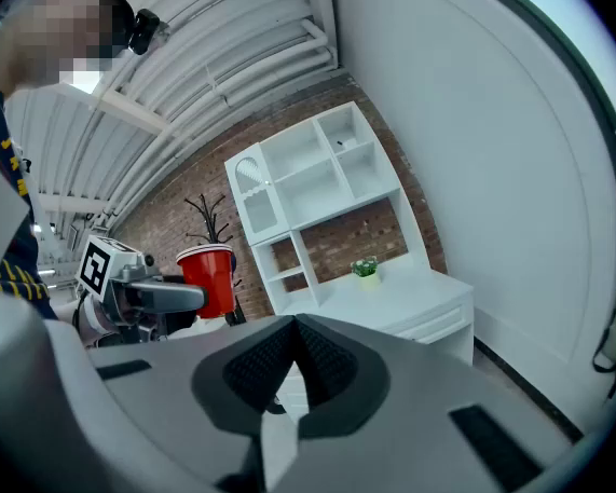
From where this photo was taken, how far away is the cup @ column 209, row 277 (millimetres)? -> 167 millimetres
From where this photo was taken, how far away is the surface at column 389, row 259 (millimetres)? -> 1205 millimetres
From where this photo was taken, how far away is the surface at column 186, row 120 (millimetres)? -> 987 millimetres
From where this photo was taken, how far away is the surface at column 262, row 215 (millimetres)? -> 1021 millimetres
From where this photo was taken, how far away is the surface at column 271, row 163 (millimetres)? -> 1122 millimetres
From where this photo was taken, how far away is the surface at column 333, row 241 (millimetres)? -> 1264 millimetres
